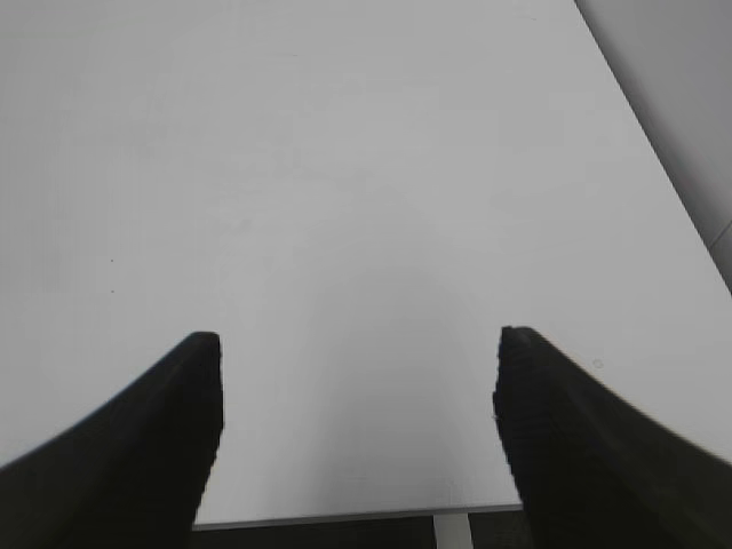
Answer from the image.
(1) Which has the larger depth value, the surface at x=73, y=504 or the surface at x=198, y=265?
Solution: the surface at x=198, y=265
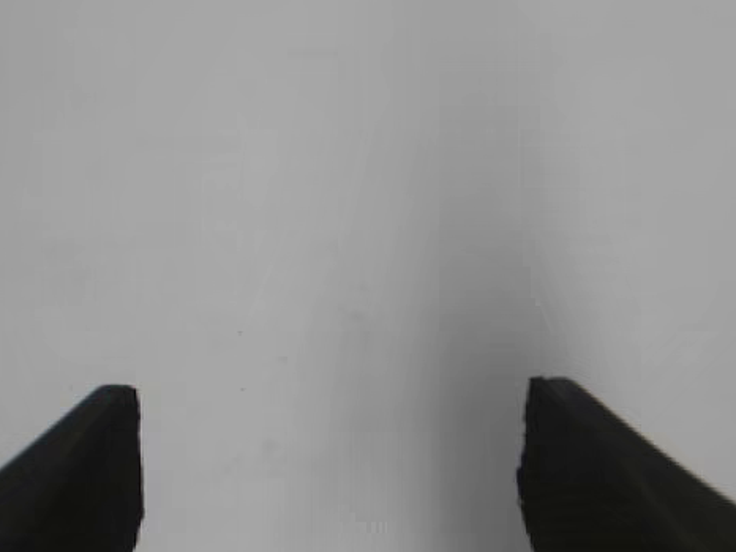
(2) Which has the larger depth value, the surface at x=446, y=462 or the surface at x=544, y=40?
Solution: the surface at x=544, y=40
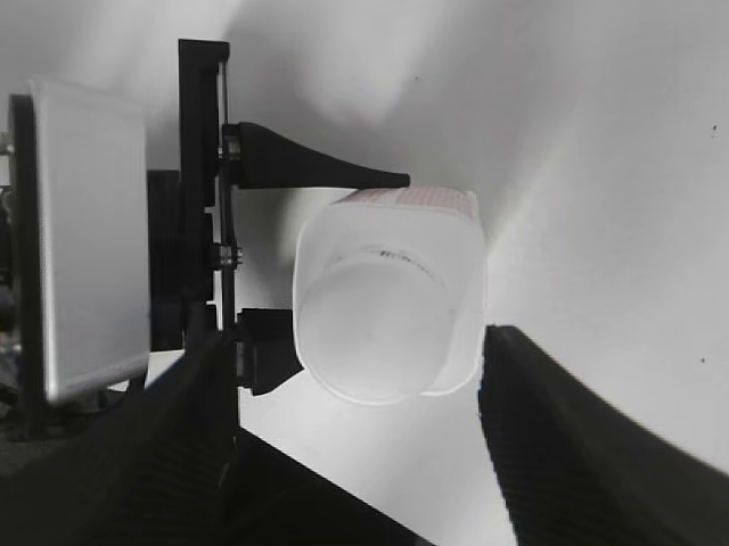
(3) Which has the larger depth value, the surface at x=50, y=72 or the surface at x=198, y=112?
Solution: the surface at x=50, y=72
